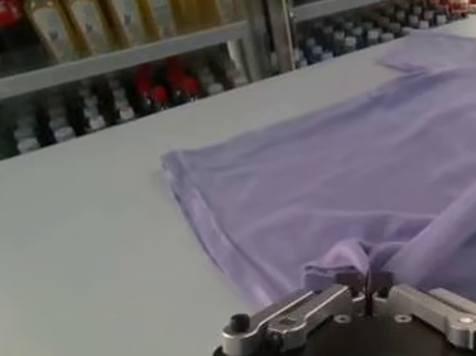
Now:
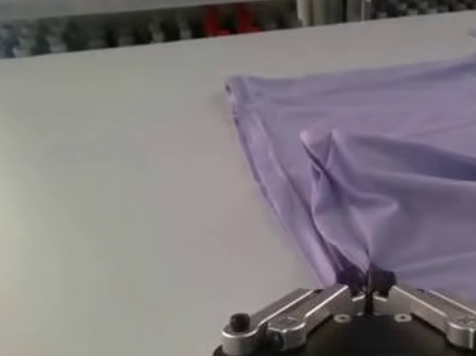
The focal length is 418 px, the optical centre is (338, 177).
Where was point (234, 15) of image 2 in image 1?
[165, 67]
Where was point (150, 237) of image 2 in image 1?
[114, 346]
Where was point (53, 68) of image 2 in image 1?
out of view
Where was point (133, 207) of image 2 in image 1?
[92, 318]
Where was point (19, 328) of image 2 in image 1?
out of view
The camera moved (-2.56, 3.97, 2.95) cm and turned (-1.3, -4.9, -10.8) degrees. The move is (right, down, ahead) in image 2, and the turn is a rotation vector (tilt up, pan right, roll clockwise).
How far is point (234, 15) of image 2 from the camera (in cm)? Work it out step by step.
Same point in image 1: (165, 67)
Lens distortion: small
With the camera's turn undone = (165, 67) rotated by (1.3, 4.9, 10.8) degrees = (228, 34)
Shift in y = 34 - 15 = 19 px
Pixels from centre = 34 - 177 = -143 px
Depth = (focal length * move down - pixels from centre * move ahead) / shift = (418 * 3.97 - (-143) * 2.95) / 19 = (1659.46 - (-421.85)) / 19 = 2081.31 / 19 = 109.5 cm
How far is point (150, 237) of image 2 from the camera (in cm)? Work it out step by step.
Same point in image 1: (114, 346)
Lens distortion: small
With the camera's turn undone = (114, 346) rotated by (1.3, 4.9, 10.8) degrees = (134, 289)
Shift in y = 289 - 237 = 52 px
Pixels from centre = 289 - 177 = 112 px
Depth = (focal length * move down - pixels from centre * move ahead) / shift = (418 * 3.97 - 112 * 2.95) / 52 = (1659.46 - 330.4) / 52 = 1329.06 / 52 = 25.6 cm
